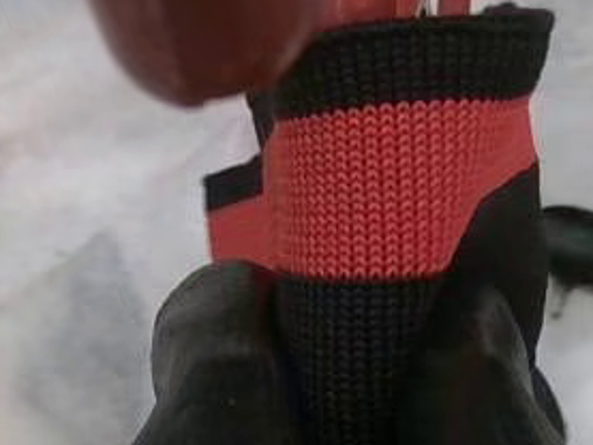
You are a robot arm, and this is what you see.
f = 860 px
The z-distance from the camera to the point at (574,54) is 33 in.
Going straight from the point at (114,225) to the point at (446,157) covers 31 in.
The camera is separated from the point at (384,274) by 3 in.
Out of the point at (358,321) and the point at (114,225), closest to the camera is the point at (358,321).
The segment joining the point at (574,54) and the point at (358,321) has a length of 33 in.
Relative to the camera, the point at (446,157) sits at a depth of 3 in.
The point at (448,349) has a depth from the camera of 3 in.
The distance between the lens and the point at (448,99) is 3 in.
